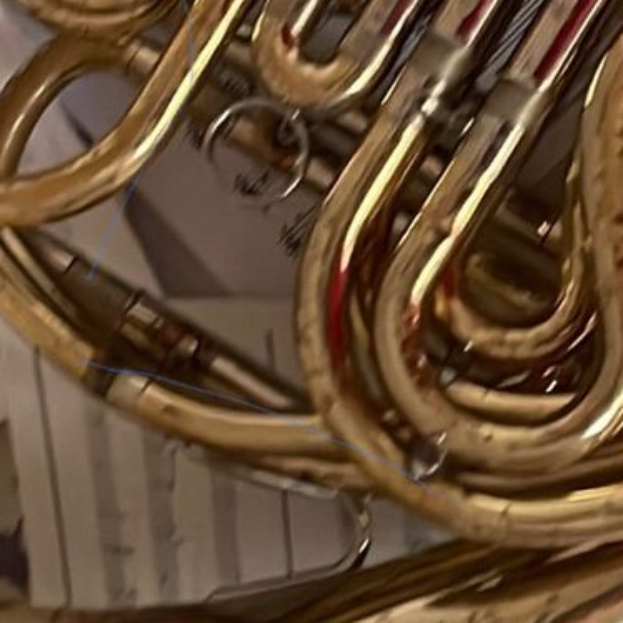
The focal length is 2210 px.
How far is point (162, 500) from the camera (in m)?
0.697
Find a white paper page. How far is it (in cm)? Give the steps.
Location: (167, 492)
Edges: (17, 468), (423, 535)
Size in pixels = √((423 - 17)² + (535 - 468)²) = 411 px
True size ≈ 13.0 cm
Depth = focal length · true size / size in pixels = 2210 · 13.0 / 411 = 69.9 cm
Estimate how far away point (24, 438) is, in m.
0.705
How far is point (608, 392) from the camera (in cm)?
56.8
